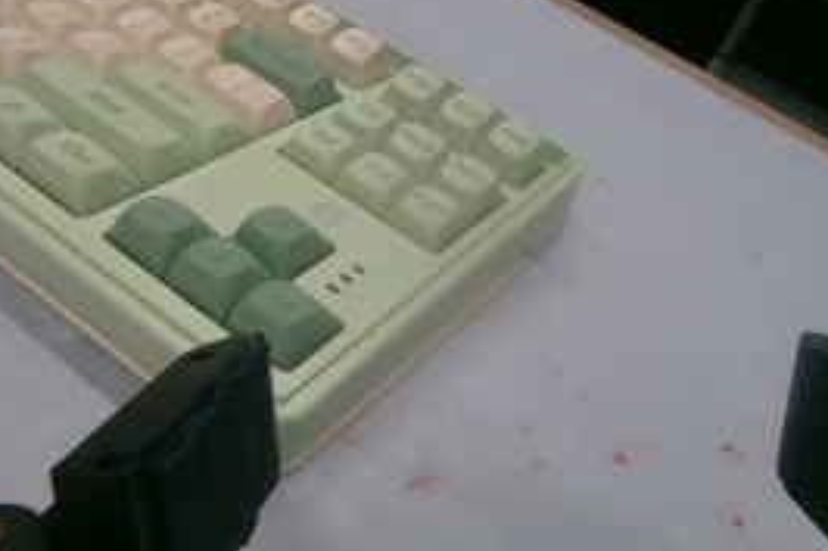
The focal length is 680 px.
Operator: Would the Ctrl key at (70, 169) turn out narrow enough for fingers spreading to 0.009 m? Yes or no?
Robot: No.
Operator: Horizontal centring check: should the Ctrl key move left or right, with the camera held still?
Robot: right
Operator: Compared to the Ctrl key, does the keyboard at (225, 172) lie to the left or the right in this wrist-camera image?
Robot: right
